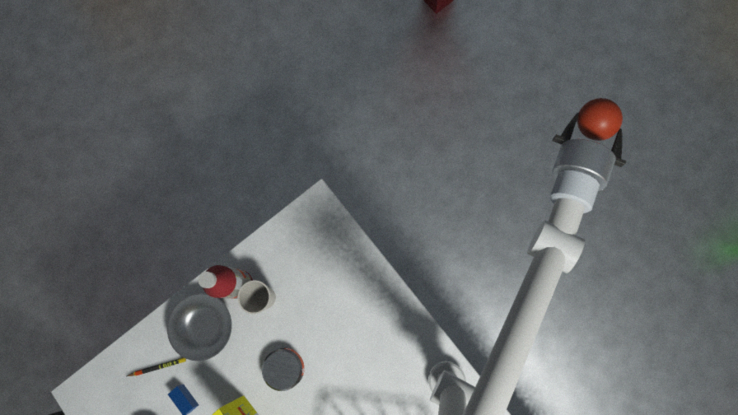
Say the depth of the bowl at (199, 327). (Unit: feet)
=> ~4.0 ft
Say the depth of the can at (282, 369). (Unit: feet)
=> ~3.8 ft
Say the depth of the pencil at (157, 367). (Unit: feet)
=> ~4.0 ft
Say the depth of the bottle at (223, 282). (Unit: feet)
=> ~3.5 ft
Say the depth of the spot at (236, 405). (Unit: feet)
=> ~3.7 ft
Say the depth of the spot at (491, 334). (Unit: feet)
=> ~6.4 ft
